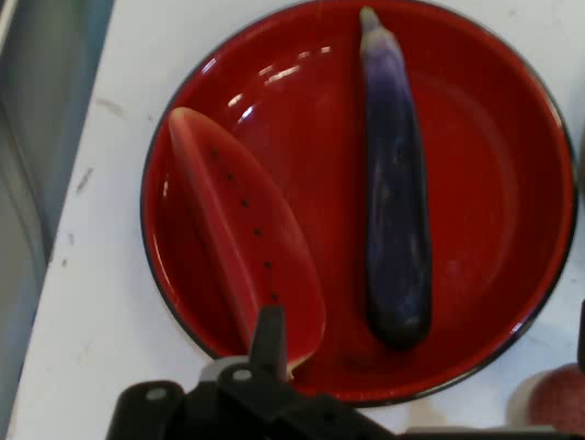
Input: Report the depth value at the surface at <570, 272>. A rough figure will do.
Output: about 37 cm
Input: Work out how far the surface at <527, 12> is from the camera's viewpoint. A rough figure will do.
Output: about 42 cm
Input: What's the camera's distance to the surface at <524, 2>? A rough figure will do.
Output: about 43 cm
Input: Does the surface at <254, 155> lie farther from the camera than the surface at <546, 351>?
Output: yep
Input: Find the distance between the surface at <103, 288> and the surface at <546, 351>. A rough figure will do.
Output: about 26 cm
